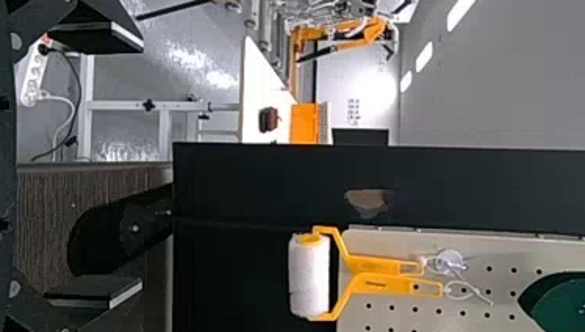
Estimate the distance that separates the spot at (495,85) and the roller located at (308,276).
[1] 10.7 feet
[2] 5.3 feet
1
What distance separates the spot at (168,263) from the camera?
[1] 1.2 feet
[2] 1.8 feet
2
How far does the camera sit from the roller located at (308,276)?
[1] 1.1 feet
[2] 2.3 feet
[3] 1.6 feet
1
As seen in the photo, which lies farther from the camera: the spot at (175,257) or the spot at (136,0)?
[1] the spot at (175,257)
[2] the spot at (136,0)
2
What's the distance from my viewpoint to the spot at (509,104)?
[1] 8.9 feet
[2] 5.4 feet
1
